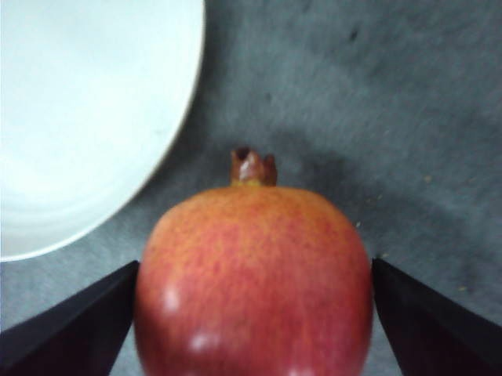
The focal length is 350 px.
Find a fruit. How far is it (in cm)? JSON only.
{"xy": [253, 286], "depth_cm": 8.1}
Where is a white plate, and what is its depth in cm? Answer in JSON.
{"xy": [100, 74], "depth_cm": 16.5}
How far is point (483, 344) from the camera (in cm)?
7.5
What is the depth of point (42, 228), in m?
0.160
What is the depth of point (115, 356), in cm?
10.5
